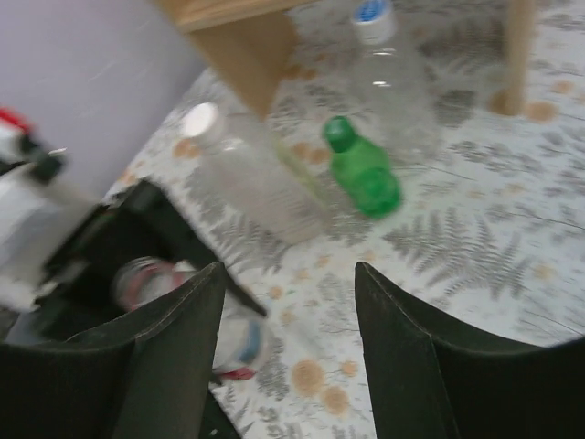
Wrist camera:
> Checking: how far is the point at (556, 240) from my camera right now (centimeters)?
35.7
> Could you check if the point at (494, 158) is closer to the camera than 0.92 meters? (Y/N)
Y
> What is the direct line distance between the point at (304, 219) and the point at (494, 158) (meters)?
0.235
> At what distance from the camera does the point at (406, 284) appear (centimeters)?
41.1
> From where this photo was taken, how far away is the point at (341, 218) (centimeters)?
48.6
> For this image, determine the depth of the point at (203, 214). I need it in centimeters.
61.7
